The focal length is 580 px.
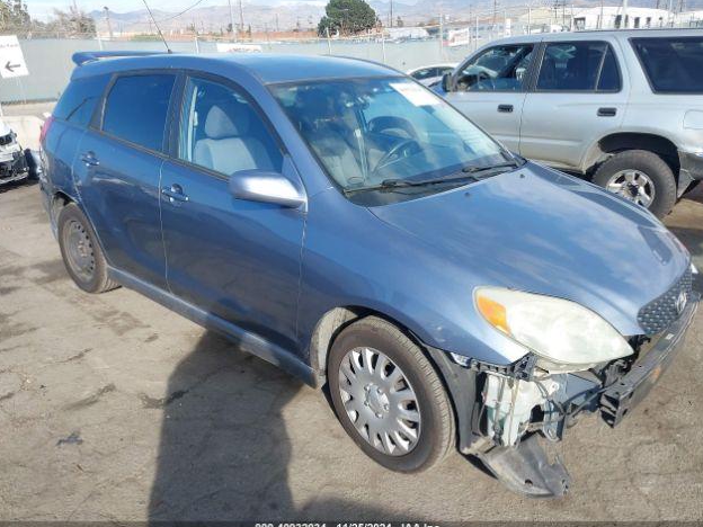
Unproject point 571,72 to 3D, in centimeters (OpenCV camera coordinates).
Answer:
(235, -203, 615)

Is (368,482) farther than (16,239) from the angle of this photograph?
No

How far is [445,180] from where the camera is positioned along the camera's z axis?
306 cm

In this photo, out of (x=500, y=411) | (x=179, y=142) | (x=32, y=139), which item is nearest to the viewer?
(x=500, y=411)

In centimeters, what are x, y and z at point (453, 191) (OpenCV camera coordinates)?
(52, -36, 293)

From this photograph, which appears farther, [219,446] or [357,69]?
[357,69]

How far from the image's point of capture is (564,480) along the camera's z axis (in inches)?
94.9

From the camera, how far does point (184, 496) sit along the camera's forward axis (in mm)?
2613

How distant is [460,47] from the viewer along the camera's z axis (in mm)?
26686

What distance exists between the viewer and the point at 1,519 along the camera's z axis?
98.4 inches

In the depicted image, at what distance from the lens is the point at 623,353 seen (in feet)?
7.48

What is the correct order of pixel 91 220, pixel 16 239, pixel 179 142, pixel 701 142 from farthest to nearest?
pixel 16 239 > pixel 701 142 > pixel 91 220 > pixel 179 142

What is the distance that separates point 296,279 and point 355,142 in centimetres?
83

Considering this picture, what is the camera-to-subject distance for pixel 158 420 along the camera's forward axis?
314 centimetres

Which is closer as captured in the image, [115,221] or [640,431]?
[640,431]

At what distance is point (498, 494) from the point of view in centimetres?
259

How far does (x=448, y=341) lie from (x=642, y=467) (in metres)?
1.27

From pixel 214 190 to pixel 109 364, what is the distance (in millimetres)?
1453

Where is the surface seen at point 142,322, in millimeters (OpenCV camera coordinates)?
(-1542, 436, 4259)

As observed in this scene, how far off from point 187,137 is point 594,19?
3808 centimetres

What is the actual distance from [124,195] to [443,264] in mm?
2342

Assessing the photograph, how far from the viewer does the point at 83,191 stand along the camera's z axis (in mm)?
4154

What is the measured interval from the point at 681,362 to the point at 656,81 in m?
3.30
